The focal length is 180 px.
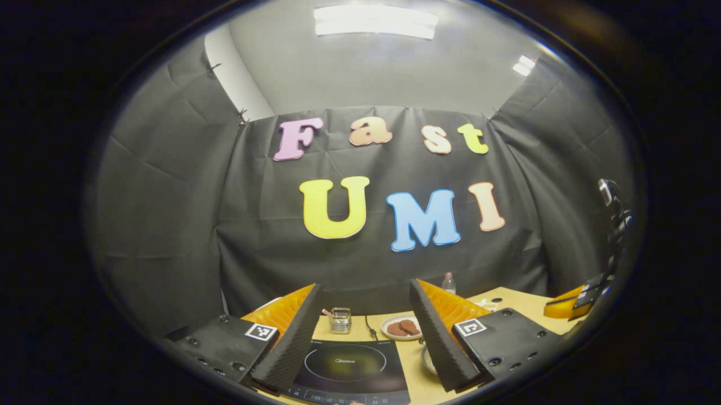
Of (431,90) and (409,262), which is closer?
(409,262)

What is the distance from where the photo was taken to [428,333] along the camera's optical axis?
0.247 ft

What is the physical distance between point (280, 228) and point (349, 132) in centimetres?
76.3

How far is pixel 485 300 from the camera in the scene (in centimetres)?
60.1

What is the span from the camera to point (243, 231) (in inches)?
32.48

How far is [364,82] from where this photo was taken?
74.10 inches

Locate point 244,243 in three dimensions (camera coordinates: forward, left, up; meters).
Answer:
(0.807, 0.624, -0.229)

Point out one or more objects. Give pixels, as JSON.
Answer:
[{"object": "induction cooktop", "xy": [348, 371]}]

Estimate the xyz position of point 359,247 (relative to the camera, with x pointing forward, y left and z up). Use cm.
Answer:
(84.5, 0.3, -22.6)

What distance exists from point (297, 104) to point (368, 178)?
2.25 meters

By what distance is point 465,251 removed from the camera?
82.5cm

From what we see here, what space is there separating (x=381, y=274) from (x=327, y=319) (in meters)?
0.38

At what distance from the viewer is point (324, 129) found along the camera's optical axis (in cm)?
105.4

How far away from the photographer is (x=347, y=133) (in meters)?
1.04

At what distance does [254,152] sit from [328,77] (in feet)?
5.67

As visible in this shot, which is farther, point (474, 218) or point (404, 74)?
point (404, 74)

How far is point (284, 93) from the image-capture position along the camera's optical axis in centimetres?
193.8
